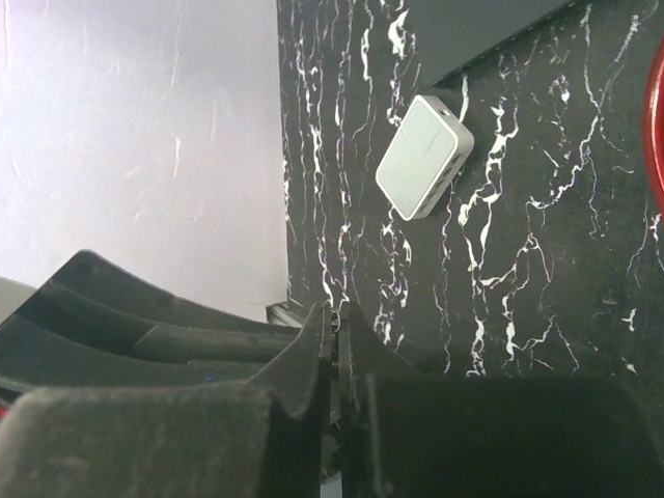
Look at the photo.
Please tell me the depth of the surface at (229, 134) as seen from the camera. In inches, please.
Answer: I'd estimate 27.7 inches.
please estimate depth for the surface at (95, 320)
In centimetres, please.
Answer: Roughly 16.9 centimetres from the viewpoint.
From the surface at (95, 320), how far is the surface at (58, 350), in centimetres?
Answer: About 2.2 centimetres.
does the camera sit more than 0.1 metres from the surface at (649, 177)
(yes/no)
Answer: yes
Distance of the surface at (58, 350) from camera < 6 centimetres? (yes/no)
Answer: no
